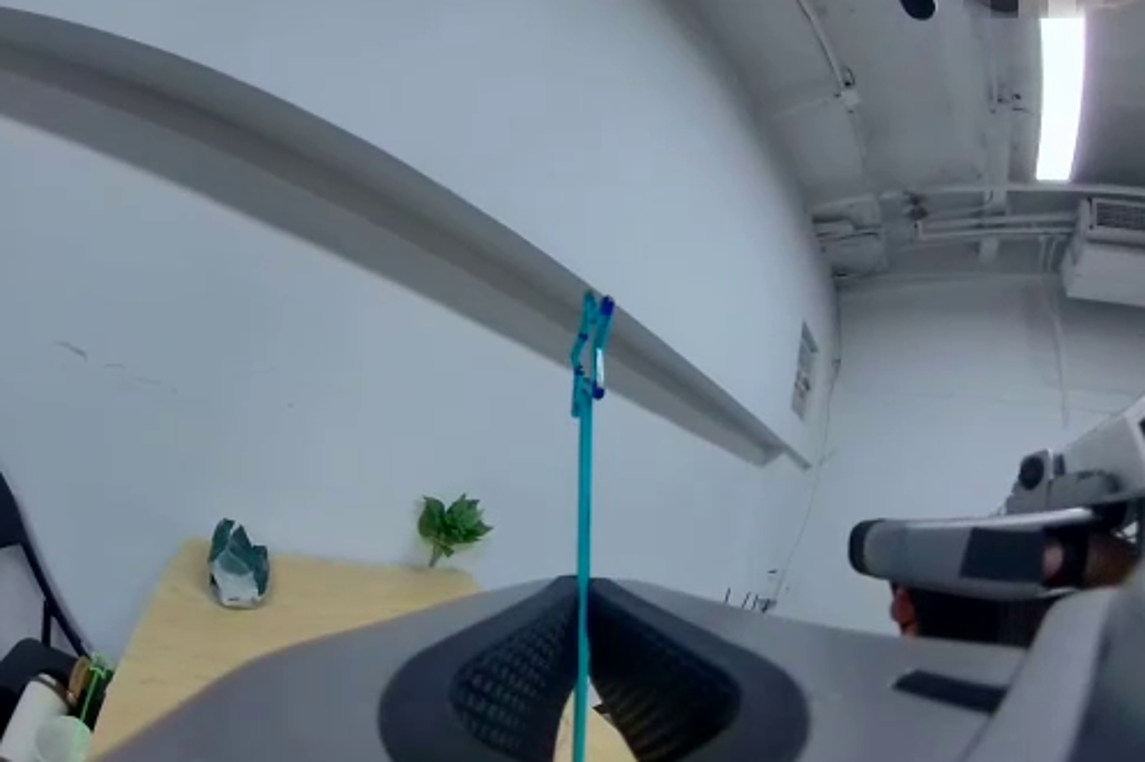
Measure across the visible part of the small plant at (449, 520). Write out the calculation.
True size ≈ 15.2 cm
Endpoints: (421, 536), (478, 505)
Size in the image = sqrt((478 - 421)^2 + (536 - 505)^2) = 65 px
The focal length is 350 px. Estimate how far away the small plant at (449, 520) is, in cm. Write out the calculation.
Distance from the camera = focal length * true size / size in the image = 350 * 15.2 / 65 = 81.8 cm
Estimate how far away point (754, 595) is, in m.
2.117
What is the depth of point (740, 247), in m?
1.322
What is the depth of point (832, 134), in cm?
147.8
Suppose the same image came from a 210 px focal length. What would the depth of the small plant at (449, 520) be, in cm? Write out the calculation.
Distance from the camera = focal length * true size / size in the image = 210 * 15.2 / 65 = 49.1 cm
